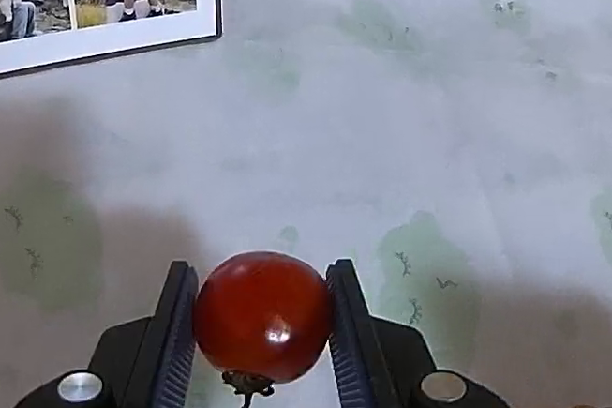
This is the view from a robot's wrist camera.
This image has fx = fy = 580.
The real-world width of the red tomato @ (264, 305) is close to 0.030 m.
